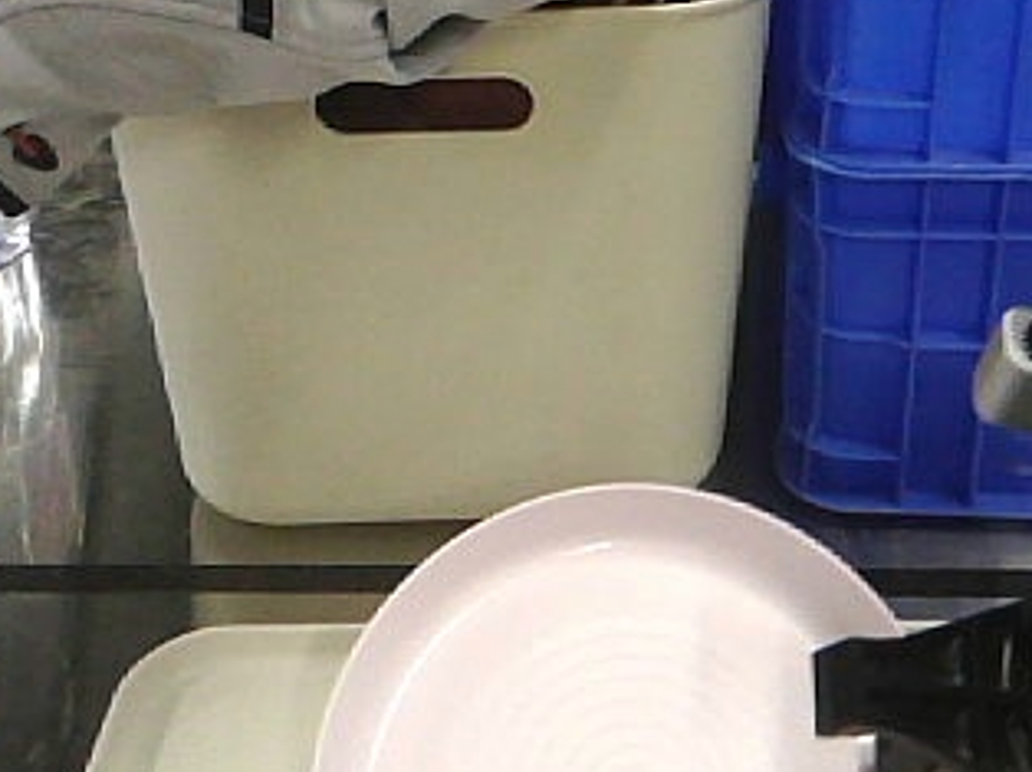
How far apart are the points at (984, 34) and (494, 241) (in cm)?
19.4
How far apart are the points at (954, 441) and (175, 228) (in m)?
0.318
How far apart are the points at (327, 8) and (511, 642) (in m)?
0.199
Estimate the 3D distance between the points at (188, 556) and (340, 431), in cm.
8.7
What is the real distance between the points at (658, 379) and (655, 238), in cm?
6.3
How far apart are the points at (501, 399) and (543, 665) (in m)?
0.158
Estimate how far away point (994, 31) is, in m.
0.579
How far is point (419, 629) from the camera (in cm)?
48.7
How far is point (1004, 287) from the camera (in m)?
0.620
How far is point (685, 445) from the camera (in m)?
0.652
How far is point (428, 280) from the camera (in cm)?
60.8
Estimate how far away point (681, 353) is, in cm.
63.0
